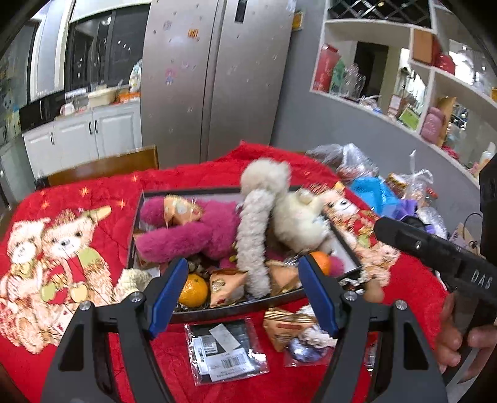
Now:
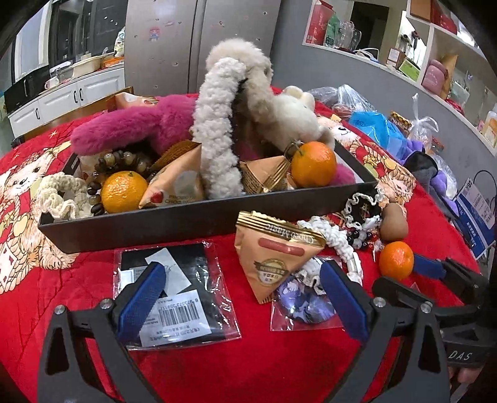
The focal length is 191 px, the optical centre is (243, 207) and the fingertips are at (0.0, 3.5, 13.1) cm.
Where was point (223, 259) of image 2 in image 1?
[256, 328]
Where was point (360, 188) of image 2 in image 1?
[349, 273]
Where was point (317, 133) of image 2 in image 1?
[321, 239]
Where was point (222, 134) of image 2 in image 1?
[259, 257]
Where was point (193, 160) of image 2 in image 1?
[242, 280]
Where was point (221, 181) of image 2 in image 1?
[257, 286]
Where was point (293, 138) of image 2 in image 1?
[304, 247]
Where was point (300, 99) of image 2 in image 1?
[310, 204]
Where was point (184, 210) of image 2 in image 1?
[237, 307]
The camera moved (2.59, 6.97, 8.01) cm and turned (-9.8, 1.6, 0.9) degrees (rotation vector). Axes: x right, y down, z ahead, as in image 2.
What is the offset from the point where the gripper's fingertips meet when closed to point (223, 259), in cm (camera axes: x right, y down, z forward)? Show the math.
Same point in image 1: (256, 328)
Lens distortion: too large to triangulate
Estimated depth ≈ 13.1 cm
Right of the camera = (x - centre x) * depth / focal length = (223 - 243) * 13.1 / 191 = -1.4 cm
Down from the camera = (y - centre y) * depth / focal length = (259 - 207) * 13.1 / 191 = 3.6 cm
From the fingertips = (right, down, depth) - fingertips = (-1.4, 3.6, 13.1) - (0.0, 3.5, 13.1) = (-1.4, 0.1, 0.0) cm
Would the fingertips close on that exact spot? yes
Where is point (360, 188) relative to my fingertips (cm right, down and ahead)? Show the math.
Same point in image 1: (349, 273)
Lens distortion: too large to triangulate
Estimated depth ≈ 15.6 cm
Right of the camera ≈ 11.1 cm
Down from the camera ≈ -1.8 cm
From the fingertips = (right, down, depth) - fingertips = (11.1, -1.8, 15.6) - (0.0, 3.5, 13.1) = (11.1, -5.3, 2.5) cm
Would the fingertips close on that exact spot? no
